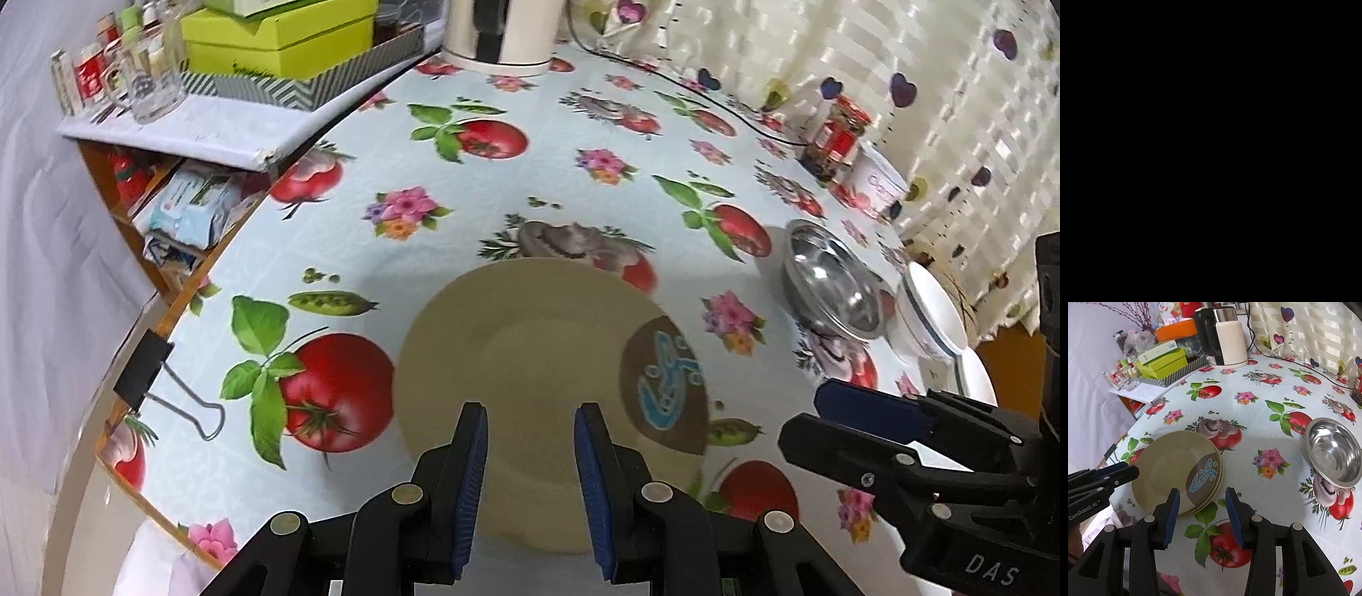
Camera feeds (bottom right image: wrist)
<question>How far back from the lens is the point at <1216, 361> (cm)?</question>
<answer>41.8 centimetres.</answer>
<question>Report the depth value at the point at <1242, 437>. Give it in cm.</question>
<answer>24.8 centimetres.</answer>
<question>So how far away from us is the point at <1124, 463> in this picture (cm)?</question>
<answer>16.5 centimetres.</answer>
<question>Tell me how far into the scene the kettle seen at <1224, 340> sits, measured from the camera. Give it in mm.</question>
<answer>347 millimetres.</answer>
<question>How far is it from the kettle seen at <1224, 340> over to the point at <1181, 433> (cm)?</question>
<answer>35.1 centimetres.</answer>
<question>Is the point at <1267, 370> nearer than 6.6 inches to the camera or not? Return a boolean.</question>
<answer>False</answer>
